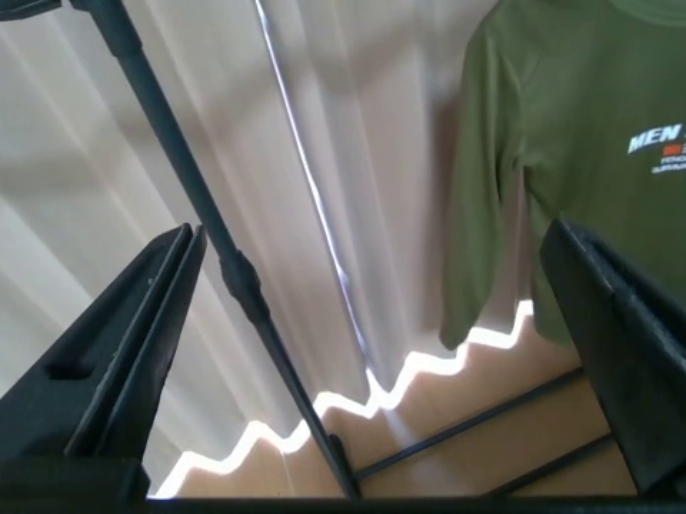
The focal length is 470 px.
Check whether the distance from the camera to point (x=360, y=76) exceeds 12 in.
yep
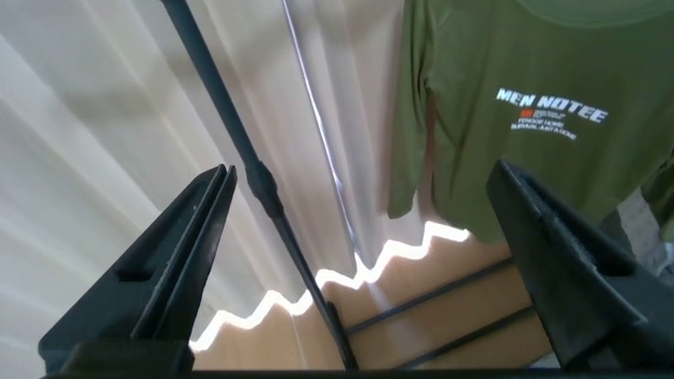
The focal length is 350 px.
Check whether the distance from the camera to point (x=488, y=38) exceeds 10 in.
yep
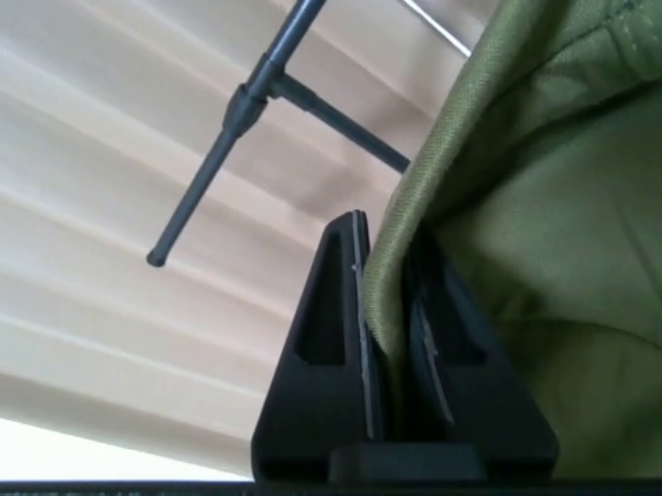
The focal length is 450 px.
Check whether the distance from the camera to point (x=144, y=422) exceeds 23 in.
yep
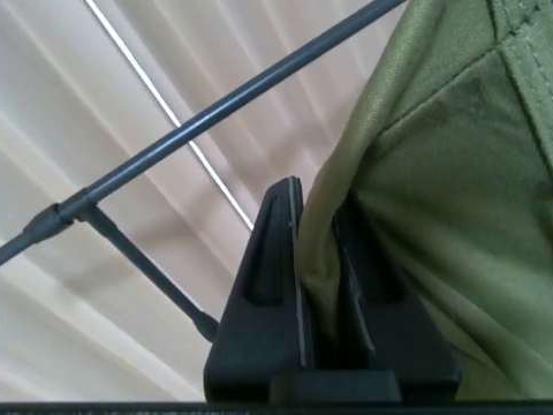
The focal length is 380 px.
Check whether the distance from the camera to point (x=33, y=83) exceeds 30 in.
nope
